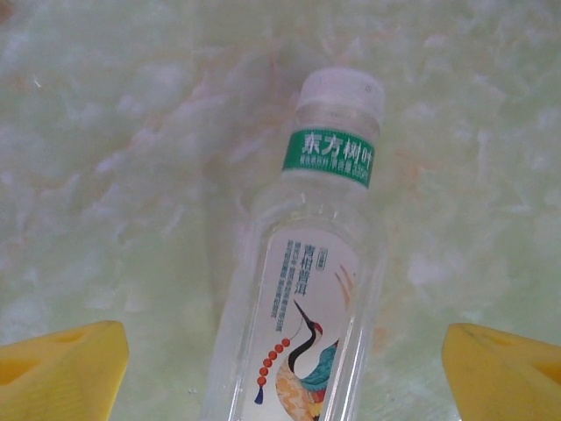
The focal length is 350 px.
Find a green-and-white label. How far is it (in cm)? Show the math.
Location: (342, 153)
Endpoints: (288, 145), (371, 163)
Span in pixels = √((371 − 288)² + (163 − 145)²) = 85 px
Real span ≈ 3.6 cm
Depth = focal length × real span ÷ span in pixels = 350 × 3.6 ÷ 85 = 14.8 cm
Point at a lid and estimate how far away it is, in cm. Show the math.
Location: (347, 87)
Endpoints: (303, 84), (384, 100)
Span in pixels = √((384 − 303)² + (100 − 84)²) = 83 px
Real span ≈ 3.8 cm
Depth = focal length × real span ÷ span in pixels = 350 × 3.8 ÷ 83 = 16.0 cm
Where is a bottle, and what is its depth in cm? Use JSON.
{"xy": [296, 328], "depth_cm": 12.0}
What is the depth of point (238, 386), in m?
0.12
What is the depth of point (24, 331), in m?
0.17
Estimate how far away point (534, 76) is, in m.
0.20
